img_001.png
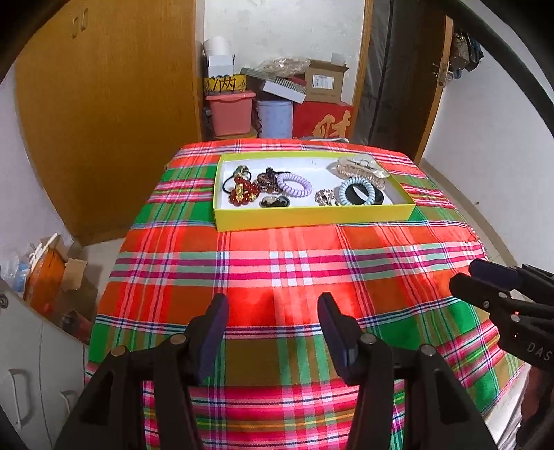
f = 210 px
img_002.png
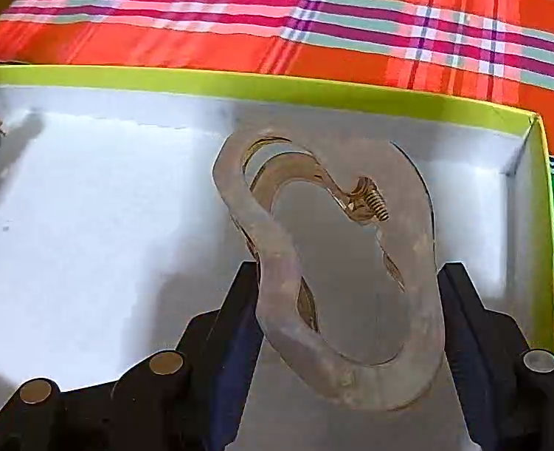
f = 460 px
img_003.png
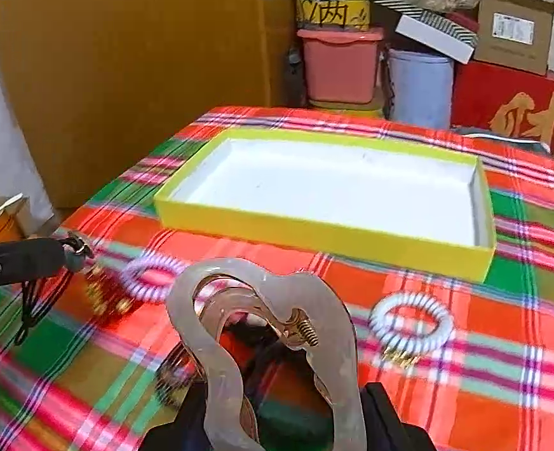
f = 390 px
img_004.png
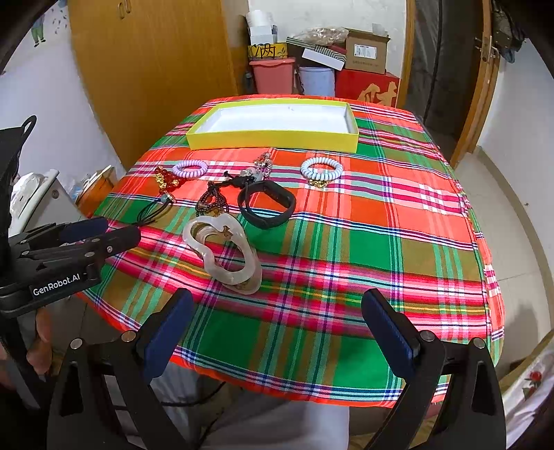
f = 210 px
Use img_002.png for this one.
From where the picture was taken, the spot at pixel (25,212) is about 19.0 centimeters away.
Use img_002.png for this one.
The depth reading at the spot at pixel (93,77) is 18.8 centimeters.
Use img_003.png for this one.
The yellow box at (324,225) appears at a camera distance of 28.4 centimeters.
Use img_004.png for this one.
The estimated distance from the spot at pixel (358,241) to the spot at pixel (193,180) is 23.4 centimeters.
